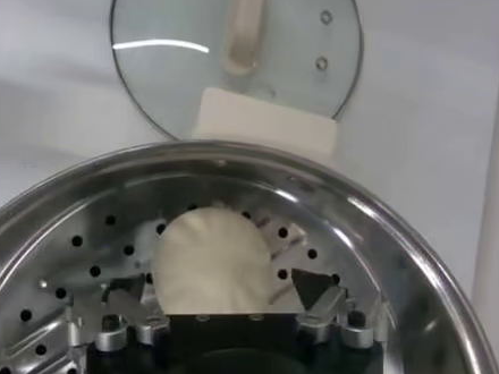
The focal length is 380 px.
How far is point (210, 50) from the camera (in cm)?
40.4
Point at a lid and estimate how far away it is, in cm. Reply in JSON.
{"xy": [252, 36], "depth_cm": 36.0}
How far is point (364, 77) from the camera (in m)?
0.42
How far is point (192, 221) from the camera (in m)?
0.24
